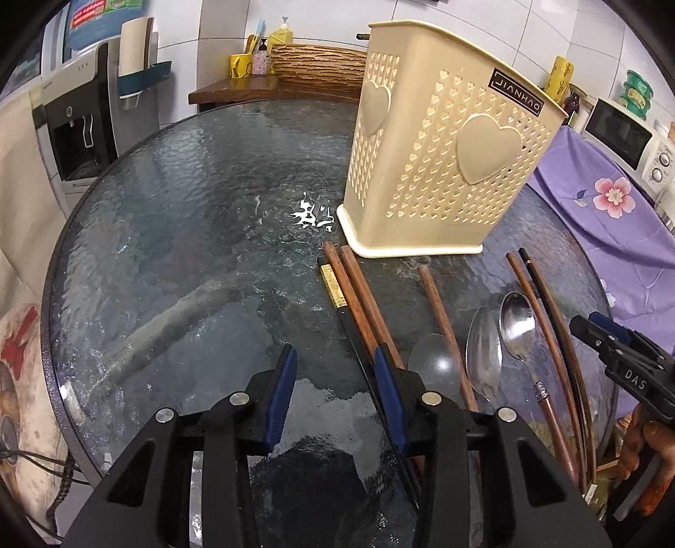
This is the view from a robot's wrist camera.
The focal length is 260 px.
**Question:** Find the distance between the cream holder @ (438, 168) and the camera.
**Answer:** 135 millimetres

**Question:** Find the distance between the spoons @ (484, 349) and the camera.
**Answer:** 135 millimetres

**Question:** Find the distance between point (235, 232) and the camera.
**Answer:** 185 millimetres

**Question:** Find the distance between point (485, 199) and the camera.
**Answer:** 165 millimetres

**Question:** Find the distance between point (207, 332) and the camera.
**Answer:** 133 millimetres

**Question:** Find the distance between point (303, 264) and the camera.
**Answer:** 176 millimetres

